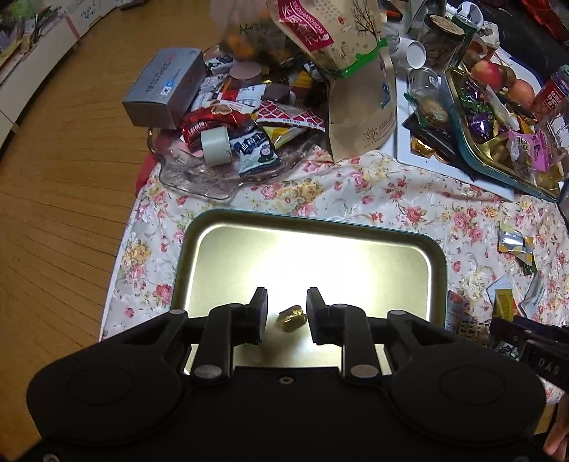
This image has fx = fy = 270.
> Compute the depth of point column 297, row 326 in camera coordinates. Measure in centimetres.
26.3 cm.
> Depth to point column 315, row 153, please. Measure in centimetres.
Around 32.4 cm.
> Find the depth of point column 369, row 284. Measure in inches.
11.3 in, roughly.
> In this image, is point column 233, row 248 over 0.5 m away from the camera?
nope
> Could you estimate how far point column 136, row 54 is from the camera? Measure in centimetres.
96.1 cm.
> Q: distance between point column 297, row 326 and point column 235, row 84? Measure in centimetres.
About 33.1 cm apart.
